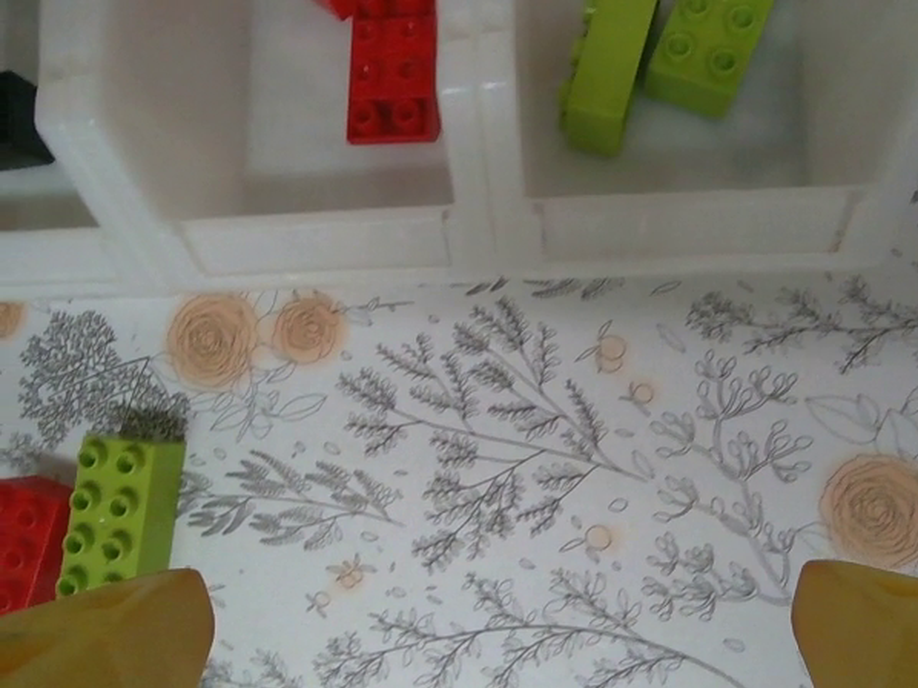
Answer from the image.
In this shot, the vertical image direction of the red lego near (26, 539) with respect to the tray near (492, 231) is down.
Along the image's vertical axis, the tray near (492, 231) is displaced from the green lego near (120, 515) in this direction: up.
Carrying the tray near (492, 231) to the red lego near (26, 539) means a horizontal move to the left in the frame.
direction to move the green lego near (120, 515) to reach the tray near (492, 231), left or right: right
